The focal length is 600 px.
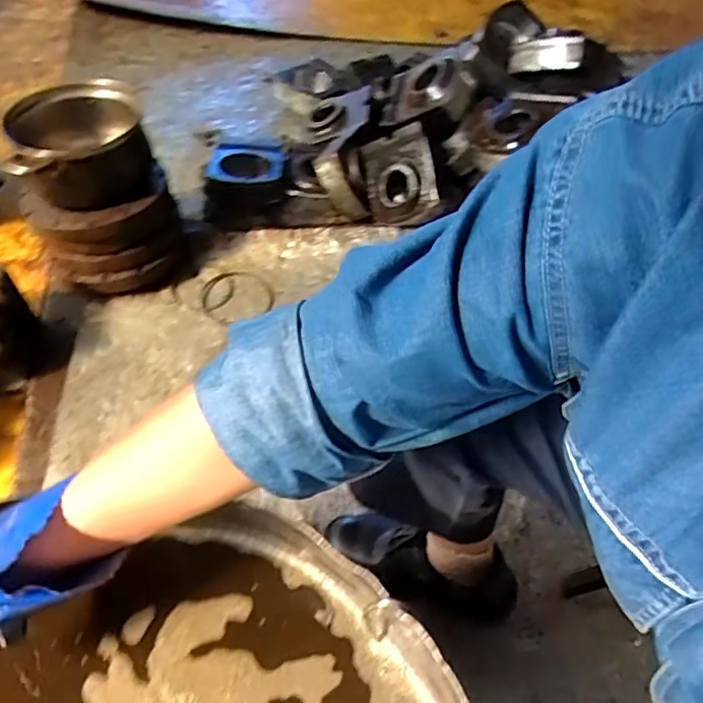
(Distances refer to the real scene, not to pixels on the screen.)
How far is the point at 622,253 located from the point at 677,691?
0.319 m

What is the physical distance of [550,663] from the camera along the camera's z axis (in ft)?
2.716

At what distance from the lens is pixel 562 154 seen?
0.248 m

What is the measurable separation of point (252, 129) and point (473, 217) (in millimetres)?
1522

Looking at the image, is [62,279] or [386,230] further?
[386,230]

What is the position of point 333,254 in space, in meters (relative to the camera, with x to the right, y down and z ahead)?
(-0.037, -0.201, 1.250)

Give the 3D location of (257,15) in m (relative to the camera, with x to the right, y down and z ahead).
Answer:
(-0.372, -1.330, 2.388)

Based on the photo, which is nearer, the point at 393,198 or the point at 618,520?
the point at 618,520

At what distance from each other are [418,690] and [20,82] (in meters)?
1.756

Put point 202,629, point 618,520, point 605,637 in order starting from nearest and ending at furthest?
point 618,520 → point 202,629 → point 605,637

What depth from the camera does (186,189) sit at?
1.409m

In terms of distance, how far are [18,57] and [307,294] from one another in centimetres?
111.9

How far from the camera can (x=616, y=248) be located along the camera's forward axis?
0.763 ft

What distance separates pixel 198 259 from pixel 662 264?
1.086m

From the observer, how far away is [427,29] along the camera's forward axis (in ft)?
8.630

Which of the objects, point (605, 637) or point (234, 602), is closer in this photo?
point (234, 602)

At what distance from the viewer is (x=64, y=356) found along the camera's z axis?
104.9 cm

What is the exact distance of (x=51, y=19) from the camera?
1.785 metres

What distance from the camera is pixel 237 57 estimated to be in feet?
5.667

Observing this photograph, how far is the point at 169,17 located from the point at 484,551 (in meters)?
1.841

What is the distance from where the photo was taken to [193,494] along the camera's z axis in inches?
14.49

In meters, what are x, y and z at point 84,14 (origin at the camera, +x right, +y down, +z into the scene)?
(-0.759, -0.959, 1.716)

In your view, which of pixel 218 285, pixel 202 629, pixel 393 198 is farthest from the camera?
pixel 393 198
